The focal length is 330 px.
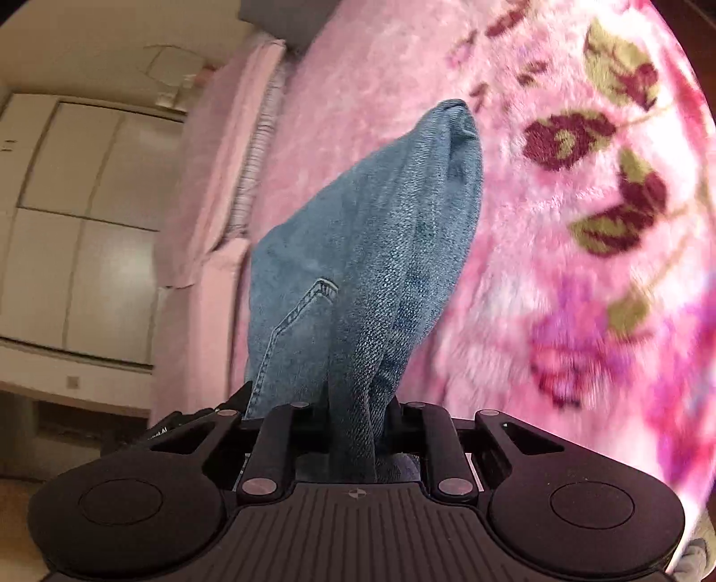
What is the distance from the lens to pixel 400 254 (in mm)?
101

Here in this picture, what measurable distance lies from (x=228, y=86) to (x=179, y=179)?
1.074 ft

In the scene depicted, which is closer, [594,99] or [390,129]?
[594,99]

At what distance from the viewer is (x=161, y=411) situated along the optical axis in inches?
30.34

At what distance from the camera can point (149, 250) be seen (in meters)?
1.879

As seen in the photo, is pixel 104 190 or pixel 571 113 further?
pixel 104 190

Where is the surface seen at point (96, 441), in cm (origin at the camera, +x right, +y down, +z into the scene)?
(-262.3, 129.4, 236.9)

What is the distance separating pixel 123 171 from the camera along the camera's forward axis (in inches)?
67.22

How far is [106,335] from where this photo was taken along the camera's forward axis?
1.730 m

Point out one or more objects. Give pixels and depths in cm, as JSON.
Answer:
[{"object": "jeans", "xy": [376, 250], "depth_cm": 10.0}]

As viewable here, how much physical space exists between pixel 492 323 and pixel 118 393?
233.4 centimetres

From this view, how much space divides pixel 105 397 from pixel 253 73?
208.0 cm

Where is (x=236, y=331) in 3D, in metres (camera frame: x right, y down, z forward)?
(-0.278, 0.046, 0.716)

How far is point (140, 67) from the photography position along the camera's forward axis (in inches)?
50.38

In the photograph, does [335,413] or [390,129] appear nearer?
[335,413]

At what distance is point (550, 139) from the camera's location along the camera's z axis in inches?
7.02

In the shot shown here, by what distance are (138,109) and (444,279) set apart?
266.3 centimetres

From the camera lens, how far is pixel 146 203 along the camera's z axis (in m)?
1.836
